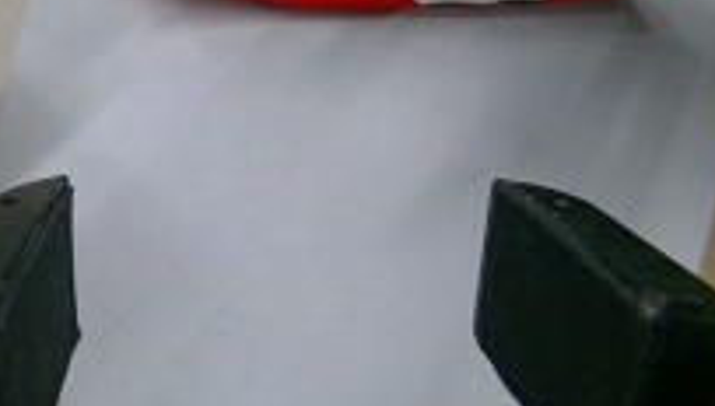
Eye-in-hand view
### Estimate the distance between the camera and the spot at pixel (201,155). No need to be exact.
~21 cm

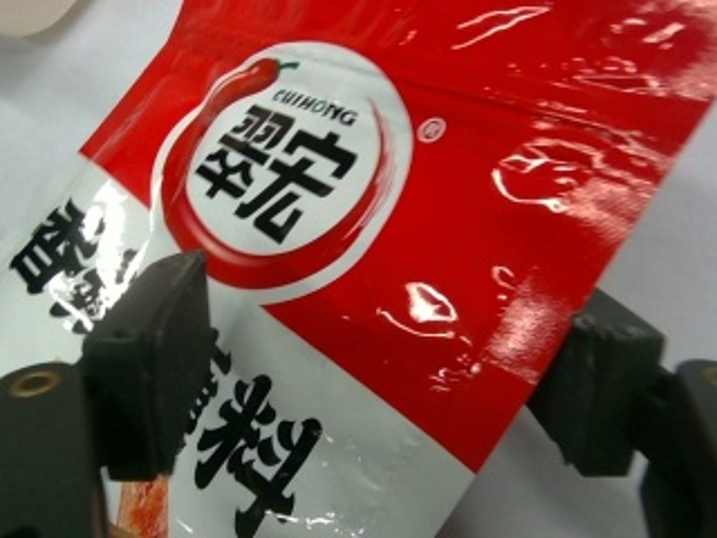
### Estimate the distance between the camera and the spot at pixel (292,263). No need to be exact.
~9 cm

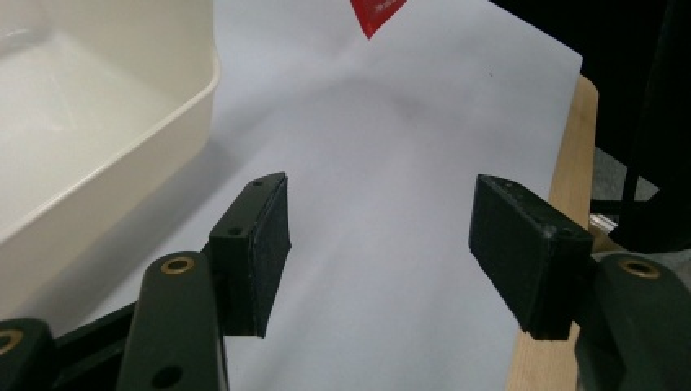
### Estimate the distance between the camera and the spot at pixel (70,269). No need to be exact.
~15 cm

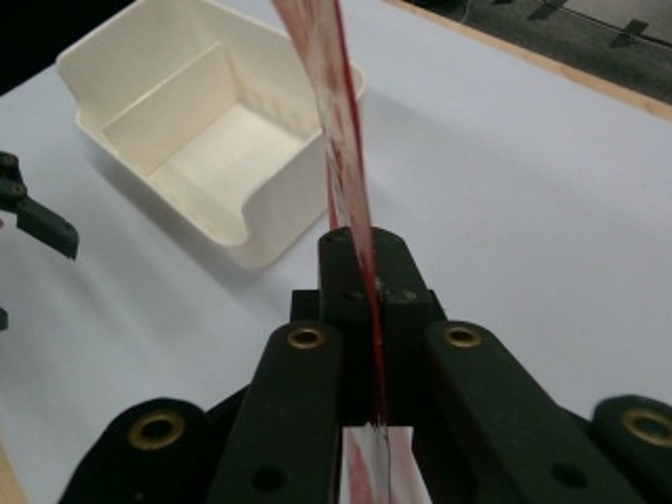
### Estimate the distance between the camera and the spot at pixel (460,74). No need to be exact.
~41 cm

